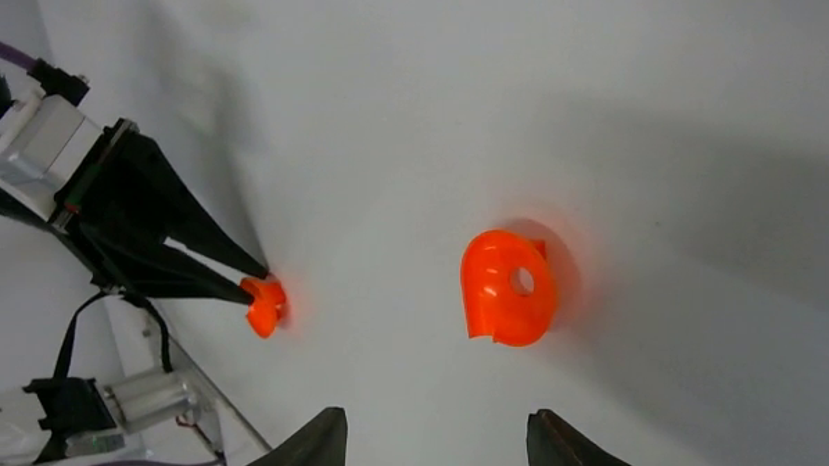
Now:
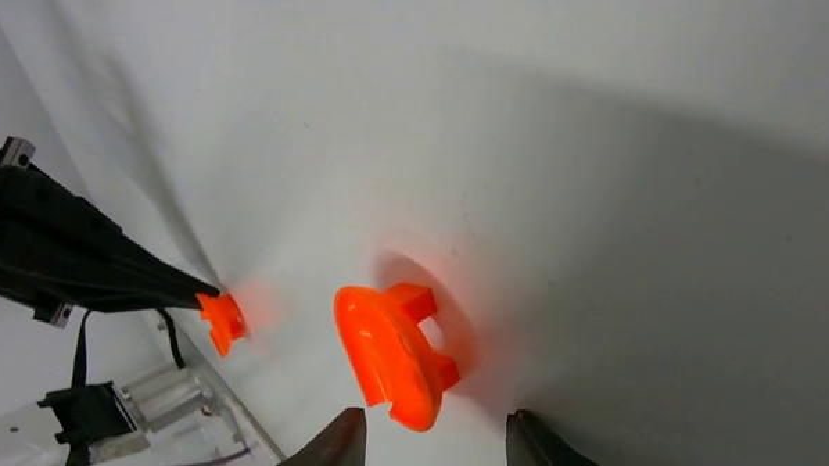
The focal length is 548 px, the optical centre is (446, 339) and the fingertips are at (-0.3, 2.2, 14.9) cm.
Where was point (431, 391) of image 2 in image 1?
[539, 323]
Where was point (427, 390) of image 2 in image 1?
[536, 321]
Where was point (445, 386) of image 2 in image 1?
[546, 326]
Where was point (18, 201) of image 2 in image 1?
[137, 159]
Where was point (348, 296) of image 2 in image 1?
[488, 239]
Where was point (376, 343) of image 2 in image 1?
[498, 279]
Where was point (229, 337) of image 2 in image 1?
[272, 322]
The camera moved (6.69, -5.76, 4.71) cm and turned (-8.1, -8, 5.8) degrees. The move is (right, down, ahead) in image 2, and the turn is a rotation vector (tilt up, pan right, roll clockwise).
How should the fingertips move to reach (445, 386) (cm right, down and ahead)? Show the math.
Match in image 1: (546, 326)
Lens distortion: small
Corrected for the turn = (546, 326) rotated by (8.1, 8, -5.8) degrees = (624, 231)
Parallax in x = 624 − 445 = 179 px
Pixels from centre = 624 − 446 = 178 px
Depth = (focal length × move right − pixels from centre × move ahead) ÷ parallax = (548 × 6.69 − 178 × 4.71) ÷ 179 = (3666.12 − 838.38) ÷ 179 = 2827.74 ÷ 179 = 15.8 cm
Right of the camera = (x − centre x) × depth ÷ focal length = (445 − 446) × 15.8 ÷ 548 = 0.0 cm
Down from the camera = (y − centre y) × depth ÷ focal length = (386 − 339) × 15.8 ÷ 548 = 1.4 cm
Offset = (right, down, depth) − fingertips = (0.0, 1.4, 15.8) − (-0.3, 2.2, 14.9) = (0.3, -0.8, 0.9) cm
Is that point where the fingertips would close? maybe
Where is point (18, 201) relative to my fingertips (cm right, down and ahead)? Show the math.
Match in image 1: (137, 159)
Lens distortion: small
Corrected for the turn = (137, 159) rotated by (8.1, 8, -5.8) degrees = (198, 113)
Parallax in x = 198 − 18 = 180 px
Pixels from centre = 198 − 446 = -248 px
Depth = (focal length × move right − pixels from centre × move ahead) ÷ parallax = (548 × 6.69 − (-248) × 4.71) ÷ 180 = (3666.12 − (-1168.08)) ÷ 180 = 4834.2 ÷ 180 = 26.9 cm
Right of the camera ≈ -21.4 cm
Down from the camera ≈ -6.9 cm
Offset = (right, down, depth) − fingertips = (-21.4, -6.9, 26.9) − (-0.3, 2.2, 14.9) = (-21.1, -9.1, 12.0) cm
Is that point where the fingertips would close? no
